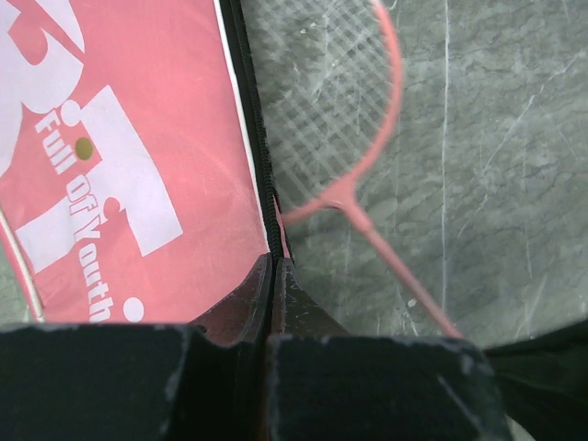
Q: what is distance of pixel 347,156 to the camera
[A] 27.6 cm
[B] 51.9 cm
[C] 14.7 cm
A: [A]
Q: How far is pixel 294,149 from pixel 405,207?
[A] 9.6 cm
[B] 17.5 cm
A: [A]
Q: Give me the depth of pixel 294,149.
[A] 27.0 cm
[B] 18.8 cm
[C] 38.6 cm
A: [A]
Q: how far is it pixel 347,156 to pixel 48,42
[A] 20.6 cm
[B] 54.9 cm
[C] 33.6 cm
[D] 89.7 cm
A: [A]
Q: If you stretched a string from pixel 40,28 straight to pixel 274,135, how long would it be?
[A] 27.0 cm
[B] 15.7 cm
A: [B]
Q: For this image, is pixel 112,104 less than 40 cm away from the camera?
[A] Yes
[B] No
A: [A]
